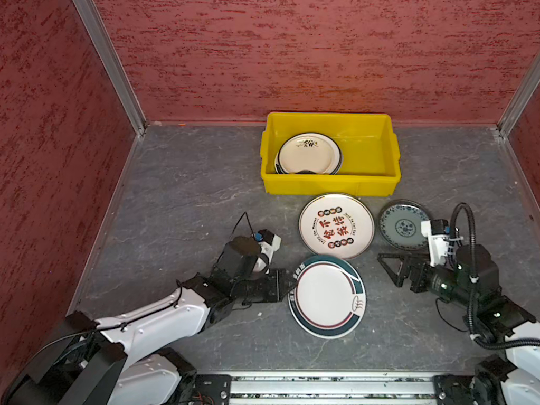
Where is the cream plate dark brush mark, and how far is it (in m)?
(301, 152), 1.112 m
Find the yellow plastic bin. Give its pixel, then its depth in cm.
(370, 152), 115.0 cm
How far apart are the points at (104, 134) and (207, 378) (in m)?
0.702
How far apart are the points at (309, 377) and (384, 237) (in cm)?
36.8
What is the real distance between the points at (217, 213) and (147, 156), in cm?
31.9
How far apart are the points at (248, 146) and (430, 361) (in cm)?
75.9
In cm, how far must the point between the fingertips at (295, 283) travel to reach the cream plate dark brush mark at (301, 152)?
39.2
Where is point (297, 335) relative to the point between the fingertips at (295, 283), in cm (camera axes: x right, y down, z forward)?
0.7, 10.5, -2.7
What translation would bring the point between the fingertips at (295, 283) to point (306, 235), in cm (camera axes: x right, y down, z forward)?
2.5, -8.3, 11.8
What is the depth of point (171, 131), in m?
1.230
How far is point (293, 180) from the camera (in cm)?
104.8
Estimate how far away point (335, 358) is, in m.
0.801
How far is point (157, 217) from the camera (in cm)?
102.4
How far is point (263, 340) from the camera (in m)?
0.826
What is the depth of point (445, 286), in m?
0.713
